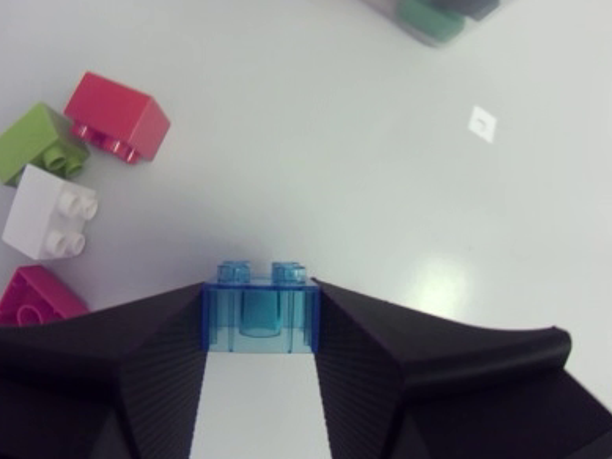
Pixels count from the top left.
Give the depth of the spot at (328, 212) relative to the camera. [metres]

0.149 meters

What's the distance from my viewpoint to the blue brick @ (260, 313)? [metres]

0.095 meters

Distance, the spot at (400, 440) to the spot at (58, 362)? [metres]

0.047 meters

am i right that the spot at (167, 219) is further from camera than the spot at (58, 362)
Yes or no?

Yes

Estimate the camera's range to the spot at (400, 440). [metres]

0.044 meters

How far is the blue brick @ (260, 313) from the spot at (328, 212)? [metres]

0.065 meters

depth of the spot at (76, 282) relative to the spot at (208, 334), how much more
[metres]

0.038 meters

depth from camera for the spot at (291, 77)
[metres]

0.148 meters

